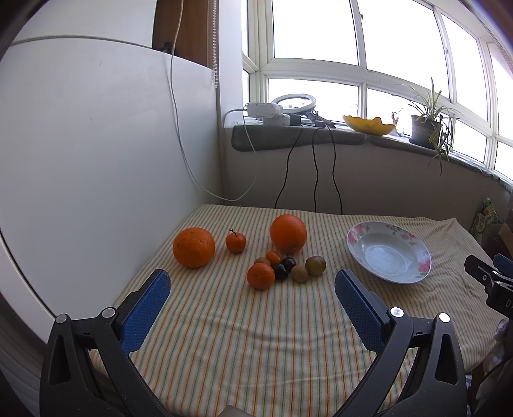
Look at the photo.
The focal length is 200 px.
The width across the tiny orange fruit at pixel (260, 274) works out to 3.9 centimeters.
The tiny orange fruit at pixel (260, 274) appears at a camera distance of 26.3 centimeters.
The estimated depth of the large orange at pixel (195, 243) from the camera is 29.9 centimeters.
